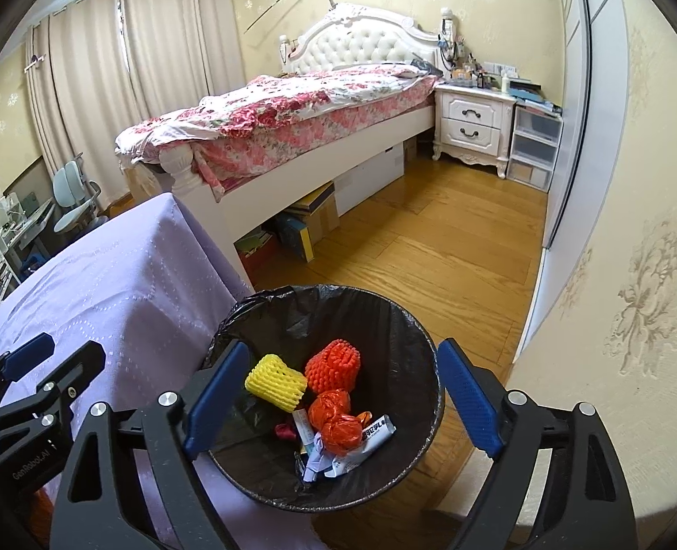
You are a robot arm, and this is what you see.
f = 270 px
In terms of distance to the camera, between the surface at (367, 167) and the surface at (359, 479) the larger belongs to the surface at (367, 167).
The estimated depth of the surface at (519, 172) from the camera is 1.38 metres.
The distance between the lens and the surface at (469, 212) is 1.23 metres.
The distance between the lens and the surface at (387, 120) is 1.19 metres.
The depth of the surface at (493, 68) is 1.29 metres.
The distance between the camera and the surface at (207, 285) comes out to 0.38 metres.
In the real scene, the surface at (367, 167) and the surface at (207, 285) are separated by 1.10 metres, point to point.
